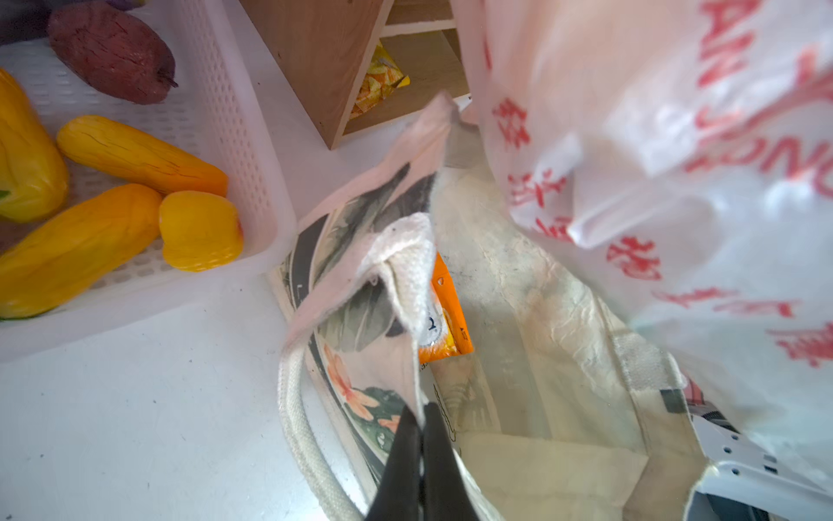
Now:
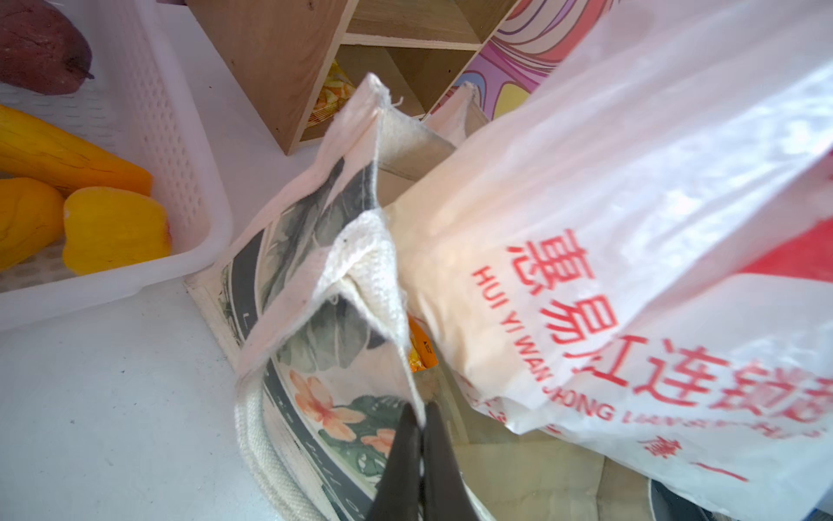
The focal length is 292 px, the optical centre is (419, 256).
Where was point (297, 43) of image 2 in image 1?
[337, 37]
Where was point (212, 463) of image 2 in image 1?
[263, 444]
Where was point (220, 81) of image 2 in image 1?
[268, 76]
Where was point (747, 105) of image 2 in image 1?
out of view
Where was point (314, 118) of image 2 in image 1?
[356, 109]
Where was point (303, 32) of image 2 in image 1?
[342, 26]
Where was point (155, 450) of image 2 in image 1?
[218, 430]
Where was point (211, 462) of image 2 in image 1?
[262, 443]
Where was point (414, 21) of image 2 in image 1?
out of view
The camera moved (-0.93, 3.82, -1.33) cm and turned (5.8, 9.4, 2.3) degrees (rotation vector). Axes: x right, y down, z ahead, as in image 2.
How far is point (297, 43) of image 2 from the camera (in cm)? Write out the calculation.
Match in image 1: (337, 37)
Lens distortion: small, but non-square pixels can throw off triangulation
Depth by eye ≈ 29.6 cm
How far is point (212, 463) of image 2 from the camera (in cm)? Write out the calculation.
Match in image 1: (263, 444)
Lens distortion: small, but non-square pixels can throw off triangulation
Depth by eye ≈ 24.7 cm
